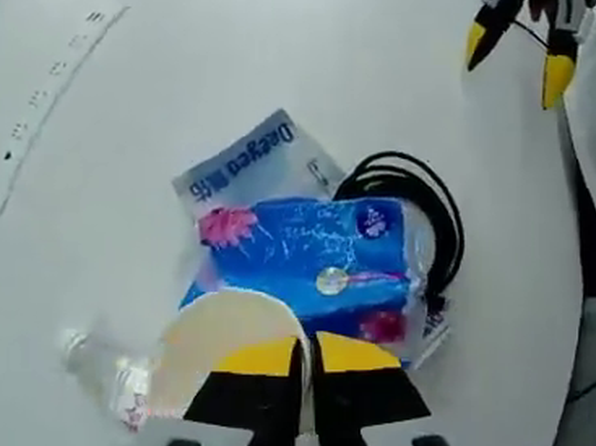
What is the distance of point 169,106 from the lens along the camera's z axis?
28.2 cm

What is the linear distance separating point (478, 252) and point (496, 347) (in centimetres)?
8.4

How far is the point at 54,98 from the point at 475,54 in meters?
0.431

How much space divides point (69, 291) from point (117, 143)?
0.444ft

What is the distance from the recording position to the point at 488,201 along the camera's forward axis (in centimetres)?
27.3

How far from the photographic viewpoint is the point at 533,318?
245mm

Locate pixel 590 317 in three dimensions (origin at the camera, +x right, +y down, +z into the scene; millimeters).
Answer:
(279, 102, 234)

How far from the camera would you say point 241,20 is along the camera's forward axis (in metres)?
0.315

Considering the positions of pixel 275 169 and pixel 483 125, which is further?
pixel 483 125

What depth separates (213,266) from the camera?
211 mm

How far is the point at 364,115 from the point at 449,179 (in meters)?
0.094

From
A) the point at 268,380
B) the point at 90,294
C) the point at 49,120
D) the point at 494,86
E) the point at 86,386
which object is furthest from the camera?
the point at 494,86

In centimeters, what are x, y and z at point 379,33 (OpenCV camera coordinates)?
(8.7, -20.2, 32.1)

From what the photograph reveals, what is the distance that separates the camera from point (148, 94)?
11.21 inches

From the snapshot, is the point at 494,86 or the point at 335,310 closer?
the point at 335,310

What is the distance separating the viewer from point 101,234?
248mm

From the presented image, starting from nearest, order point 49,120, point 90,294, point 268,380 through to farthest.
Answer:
point 268,380, point 90,294, point 49,120

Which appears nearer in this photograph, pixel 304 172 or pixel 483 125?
pixel 304 172

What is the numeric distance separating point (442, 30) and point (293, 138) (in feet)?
0.801

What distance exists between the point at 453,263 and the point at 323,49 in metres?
0.234

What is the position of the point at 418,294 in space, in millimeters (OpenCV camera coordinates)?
(65, 40, 177)

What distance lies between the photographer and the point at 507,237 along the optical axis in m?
0.265

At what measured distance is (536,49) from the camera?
34.1 cm
